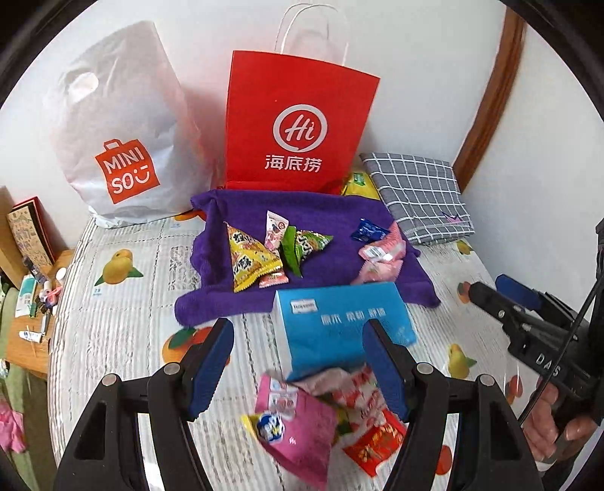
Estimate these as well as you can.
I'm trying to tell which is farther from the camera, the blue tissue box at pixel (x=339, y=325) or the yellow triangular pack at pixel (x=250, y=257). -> yellow triangular pack
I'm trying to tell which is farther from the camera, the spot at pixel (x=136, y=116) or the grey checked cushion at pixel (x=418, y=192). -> grey checked cushion at pixel (x=418, y=192)
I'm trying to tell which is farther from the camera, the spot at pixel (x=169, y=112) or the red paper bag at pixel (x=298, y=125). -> red paper bag at pixel (x=298, y=125)
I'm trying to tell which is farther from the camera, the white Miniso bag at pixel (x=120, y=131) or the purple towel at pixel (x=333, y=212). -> purple towel
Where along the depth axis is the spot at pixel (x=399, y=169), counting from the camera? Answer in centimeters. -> 47.7
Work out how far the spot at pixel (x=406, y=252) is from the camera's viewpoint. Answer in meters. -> 0.369
